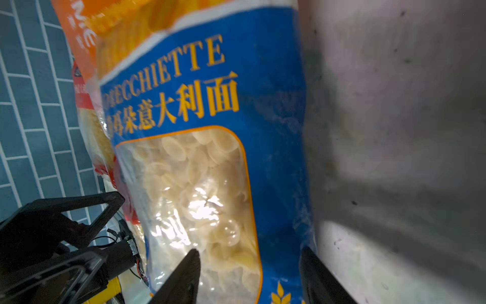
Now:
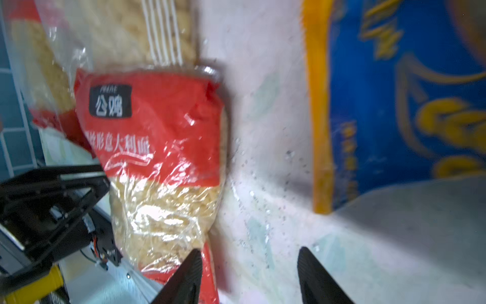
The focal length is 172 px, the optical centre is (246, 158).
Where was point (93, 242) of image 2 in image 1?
[136, 263]
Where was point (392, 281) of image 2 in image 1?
out of view
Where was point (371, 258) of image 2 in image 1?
out of view
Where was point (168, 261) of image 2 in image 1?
hidden
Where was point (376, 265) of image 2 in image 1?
out of view
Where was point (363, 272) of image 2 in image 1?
out of view
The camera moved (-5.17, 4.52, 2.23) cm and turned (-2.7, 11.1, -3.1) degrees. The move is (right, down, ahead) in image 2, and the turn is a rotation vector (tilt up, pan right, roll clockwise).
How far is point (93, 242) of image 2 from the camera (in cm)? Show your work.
Same point in image 1: (136, 263)
Lens distortion: small, but non-square pixels can throw off triangulation
Depth ≈ 31.4 cm
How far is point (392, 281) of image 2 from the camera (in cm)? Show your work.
Same point in image 1: out of view, so can't triangulate
Depth ≈ 11.1 cm
